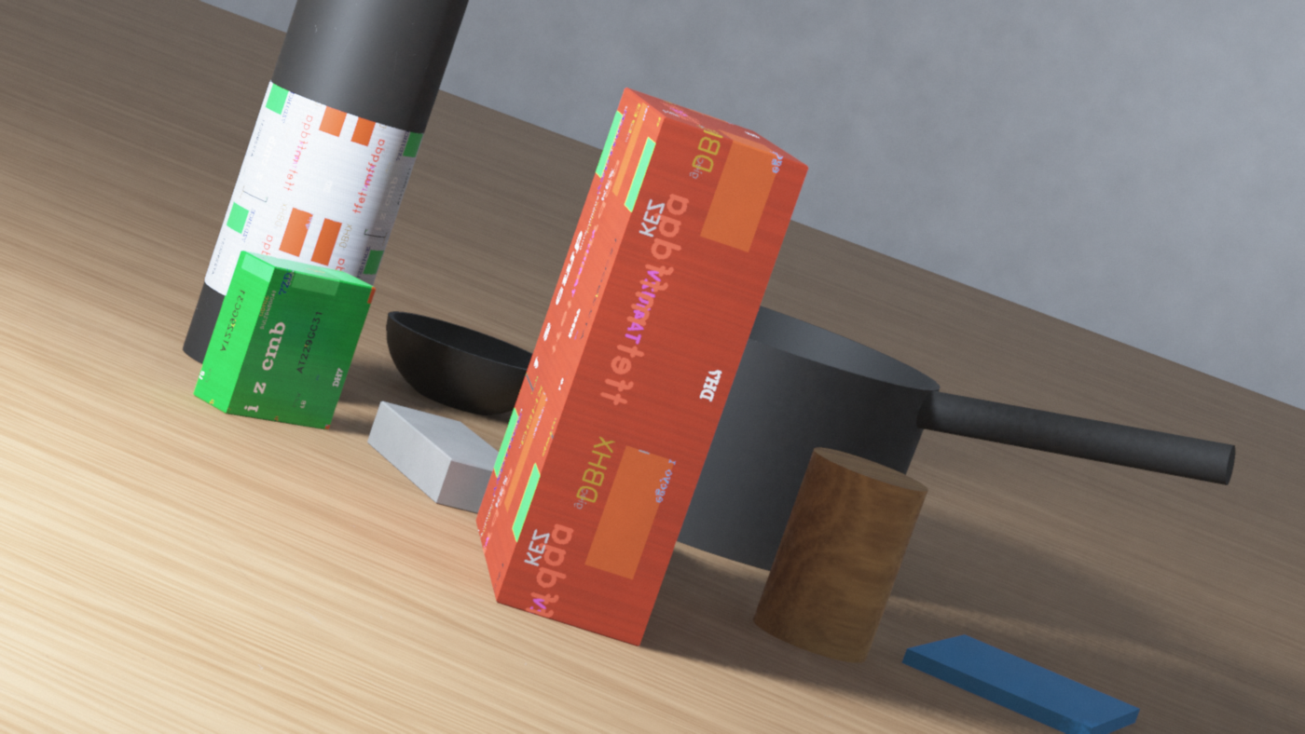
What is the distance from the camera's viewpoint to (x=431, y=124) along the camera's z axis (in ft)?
12.736

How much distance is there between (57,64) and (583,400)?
178.2cm

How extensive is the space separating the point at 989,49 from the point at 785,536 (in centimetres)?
296.7

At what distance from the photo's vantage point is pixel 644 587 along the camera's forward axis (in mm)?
1337

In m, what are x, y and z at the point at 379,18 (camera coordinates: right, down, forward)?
(-0.144, -0.185, 1.620)

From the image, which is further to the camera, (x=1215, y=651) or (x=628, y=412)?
(x=1215, y=651)

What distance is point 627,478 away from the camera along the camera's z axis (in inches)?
52.29

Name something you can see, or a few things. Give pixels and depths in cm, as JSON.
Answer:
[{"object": "box", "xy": [634, 365], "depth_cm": 132.0}]

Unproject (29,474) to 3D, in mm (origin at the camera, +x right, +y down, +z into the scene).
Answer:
(-258, 45, 1267)

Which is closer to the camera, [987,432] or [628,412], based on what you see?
[628,412]

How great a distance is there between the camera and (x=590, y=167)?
410.6 centimetres

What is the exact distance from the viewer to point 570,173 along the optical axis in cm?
387.0

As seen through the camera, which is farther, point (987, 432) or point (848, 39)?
point (848, 39)

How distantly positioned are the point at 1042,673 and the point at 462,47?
314.2 cm

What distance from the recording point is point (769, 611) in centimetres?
147.1

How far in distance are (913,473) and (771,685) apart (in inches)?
33.98

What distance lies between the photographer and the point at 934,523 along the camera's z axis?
2.007 meters

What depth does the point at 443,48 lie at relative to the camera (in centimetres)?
164.8
